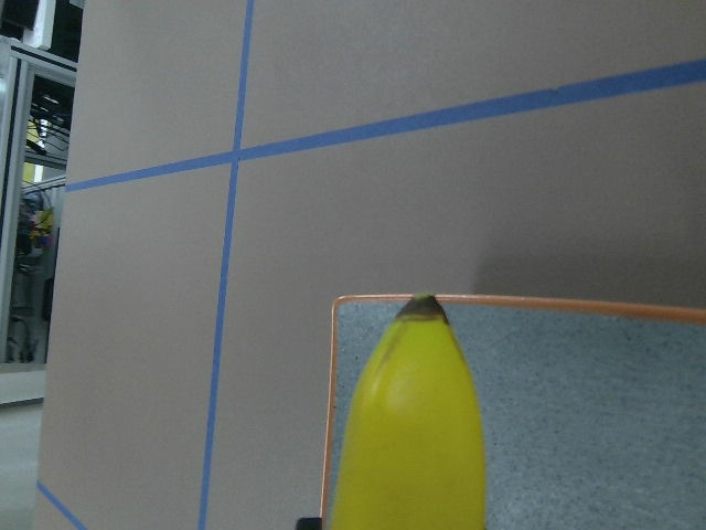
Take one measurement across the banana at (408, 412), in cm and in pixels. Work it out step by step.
Actual span ≈ 3.5 cm
Endpoints: (350, 412), (479, 412)
Apparent span = 479 − 350 = 129 px
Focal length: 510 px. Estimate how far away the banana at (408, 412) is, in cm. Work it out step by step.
Distance = focal length × actual span ÷ apparent span = 510 × 3.5 ÷ 129 = 13.8 cm
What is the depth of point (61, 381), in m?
0.652
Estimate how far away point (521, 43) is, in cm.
27.1
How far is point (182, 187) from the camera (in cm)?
49.2
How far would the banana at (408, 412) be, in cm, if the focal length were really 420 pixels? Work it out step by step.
Distance = focal length × actual span ÷ apparent span = 420 × 3.5 ÷ 129 = 11.4 cm
